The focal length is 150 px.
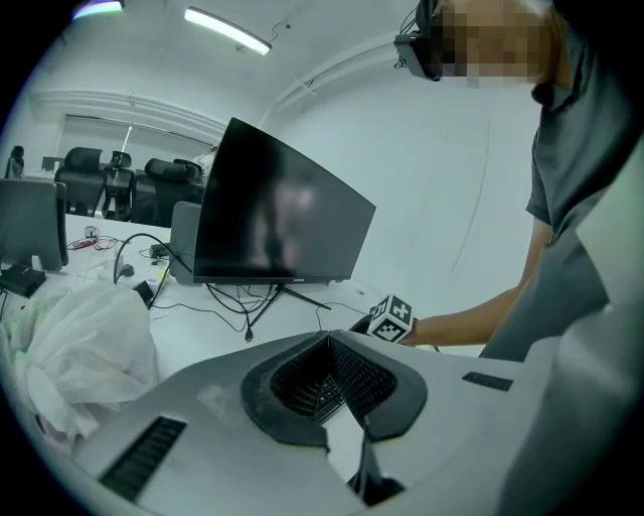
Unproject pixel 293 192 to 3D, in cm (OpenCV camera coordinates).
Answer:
(-8.2, -17.0, 37.7)

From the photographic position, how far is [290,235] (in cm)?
42.1

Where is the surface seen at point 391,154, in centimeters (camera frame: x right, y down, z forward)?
(52.9, -80.9, 100.3)

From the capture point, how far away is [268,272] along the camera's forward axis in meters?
0.417

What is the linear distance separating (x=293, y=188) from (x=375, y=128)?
1360 mm

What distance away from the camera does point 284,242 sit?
41.7cm

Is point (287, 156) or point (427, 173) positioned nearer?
point (287, 156)

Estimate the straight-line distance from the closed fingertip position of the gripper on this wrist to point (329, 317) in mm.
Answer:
477

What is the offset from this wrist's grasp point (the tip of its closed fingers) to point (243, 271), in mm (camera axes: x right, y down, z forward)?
(-218, -17, 254)

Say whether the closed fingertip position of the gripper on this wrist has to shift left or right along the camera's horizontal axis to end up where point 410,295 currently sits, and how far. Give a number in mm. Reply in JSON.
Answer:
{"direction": "right", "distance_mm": 523}

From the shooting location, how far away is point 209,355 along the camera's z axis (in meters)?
0.243

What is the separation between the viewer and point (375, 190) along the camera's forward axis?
108.4 centimetres

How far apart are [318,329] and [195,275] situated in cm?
38.6

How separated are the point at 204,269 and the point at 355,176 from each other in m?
1.302

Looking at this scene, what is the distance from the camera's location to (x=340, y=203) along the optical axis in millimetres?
505

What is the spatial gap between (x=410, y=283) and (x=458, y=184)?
690 millimetres

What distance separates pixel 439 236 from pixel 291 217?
0.857 meters

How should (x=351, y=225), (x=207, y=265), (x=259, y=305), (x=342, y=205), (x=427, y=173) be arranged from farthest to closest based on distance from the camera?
(x=427, y=173) → (x=351, y=225) → (x=342, y=205) → (x=259, y=305) → (x=207, y=265)

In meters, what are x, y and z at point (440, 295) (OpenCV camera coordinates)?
(0.669, 0.221, 0.742)

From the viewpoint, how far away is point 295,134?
2070mm

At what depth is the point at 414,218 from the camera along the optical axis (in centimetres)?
88.4

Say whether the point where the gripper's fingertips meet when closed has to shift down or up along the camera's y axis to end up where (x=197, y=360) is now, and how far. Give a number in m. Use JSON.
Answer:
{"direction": "down", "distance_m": 0.154}

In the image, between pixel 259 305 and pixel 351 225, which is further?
pixel 351 225

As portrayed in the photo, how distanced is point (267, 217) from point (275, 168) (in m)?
0.118

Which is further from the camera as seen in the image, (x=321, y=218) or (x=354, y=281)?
(x=354, y=281)

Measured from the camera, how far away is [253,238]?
0.352 meters

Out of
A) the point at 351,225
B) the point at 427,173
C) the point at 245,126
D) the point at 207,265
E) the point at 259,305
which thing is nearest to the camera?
the point at 245,126
